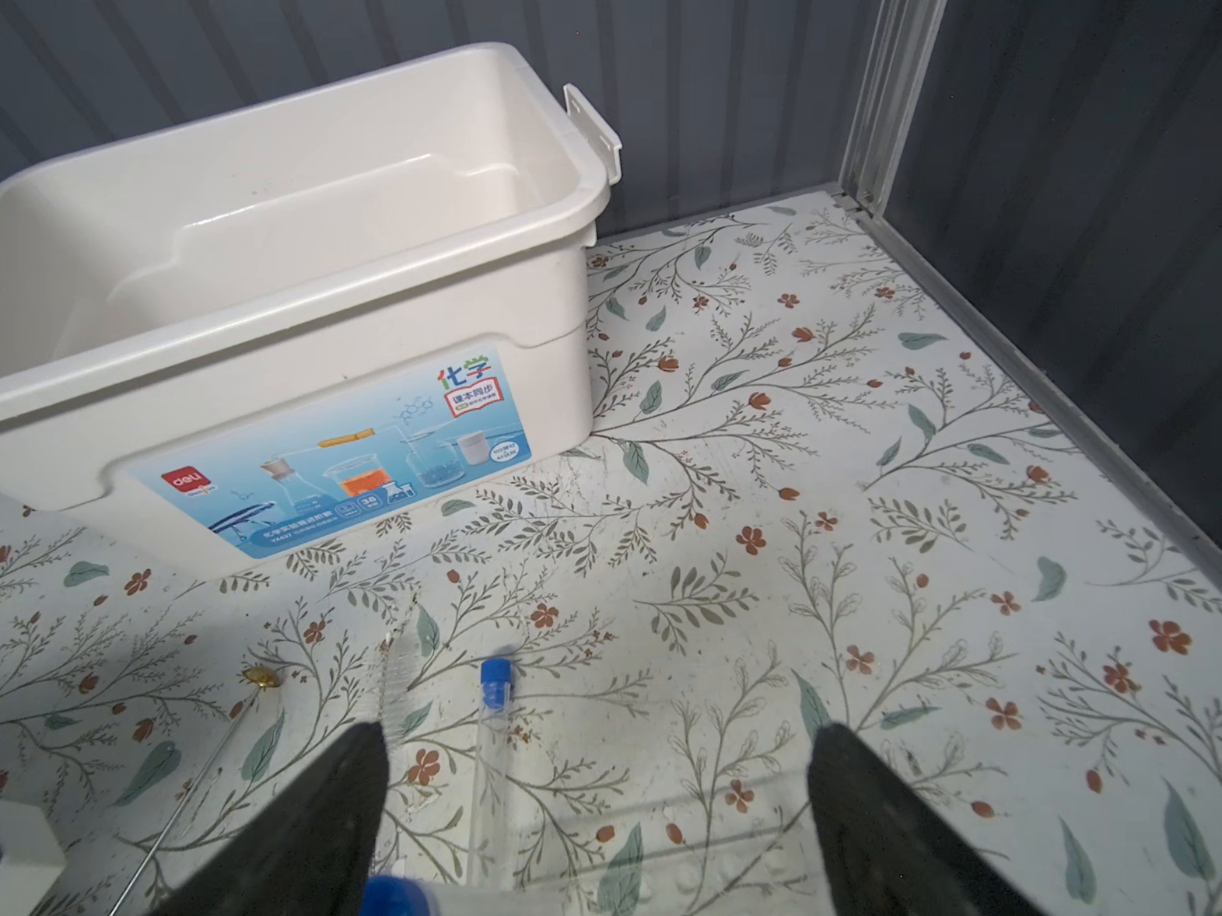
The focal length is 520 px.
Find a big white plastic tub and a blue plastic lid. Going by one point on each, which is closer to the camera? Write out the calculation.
Big white plastic tub: at (246, 328), depth: about 20.2 cm
Blue plastic lid: at (495, 669), depth: about 27.3 cm
Comparison: 20.2 < 27.3
Closer to the camera: big white plastic tub
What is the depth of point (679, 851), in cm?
22.9
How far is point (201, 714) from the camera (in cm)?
29.0
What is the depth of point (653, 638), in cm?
28.4
